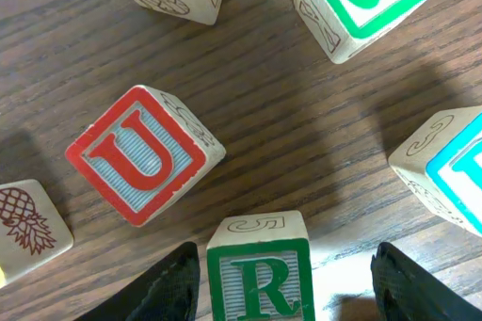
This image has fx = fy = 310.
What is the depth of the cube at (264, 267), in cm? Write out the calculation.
Physical span ≈ 2.9 cm
Edge pixels: (208, 272), (310, 264)
Span in the image = √((310 − 208)² + (272 − 264)²) = 102 px
Depth = focal length × physical span / span in the image = 310 × 2.9 / 102 = 8.8 cm
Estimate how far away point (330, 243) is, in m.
0.118
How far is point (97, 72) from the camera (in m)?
0.112
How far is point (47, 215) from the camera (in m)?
0.108
